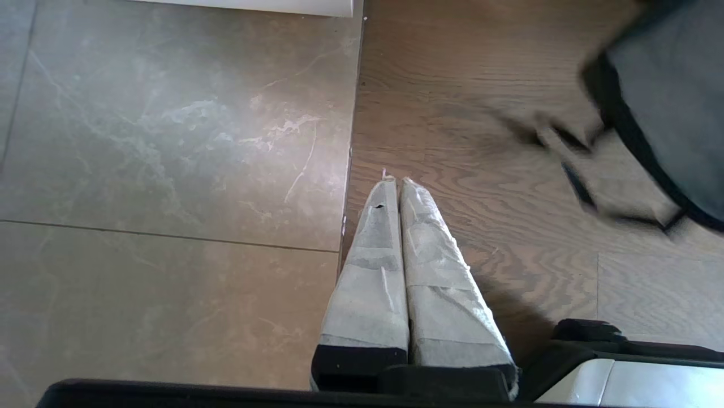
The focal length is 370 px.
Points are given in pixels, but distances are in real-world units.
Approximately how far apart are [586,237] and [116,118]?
0.865 m

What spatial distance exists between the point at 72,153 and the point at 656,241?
104.8 cm

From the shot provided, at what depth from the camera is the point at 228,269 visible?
0.625 meters

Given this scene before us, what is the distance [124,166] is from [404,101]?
513mm

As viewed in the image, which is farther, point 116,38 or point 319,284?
point 116,38

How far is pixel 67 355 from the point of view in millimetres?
614

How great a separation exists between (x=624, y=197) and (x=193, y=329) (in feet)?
2.556

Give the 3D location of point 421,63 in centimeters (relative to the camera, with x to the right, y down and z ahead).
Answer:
(10.6, -27.0, 69.0)

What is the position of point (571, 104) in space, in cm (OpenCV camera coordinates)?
(38.1, -19.2, 68.0)

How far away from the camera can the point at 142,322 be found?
615mm

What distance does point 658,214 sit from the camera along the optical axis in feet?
2.161

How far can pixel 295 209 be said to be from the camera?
0.645 metres

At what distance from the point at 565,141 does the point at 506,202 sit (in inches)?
6.23

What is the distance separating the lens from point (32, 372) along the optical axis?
0.611 meters

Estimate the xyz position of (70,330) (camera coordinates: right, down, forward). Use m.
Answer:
(-0.493, 0.204, 0.620)

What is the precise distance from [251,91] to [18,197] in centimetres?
45.2

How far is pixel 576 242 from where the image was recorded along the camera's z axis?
2.131 ft

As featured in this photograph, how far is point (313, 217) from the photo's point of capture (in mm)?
644

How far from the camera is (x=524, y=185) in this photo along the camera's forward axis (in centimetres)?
66.1
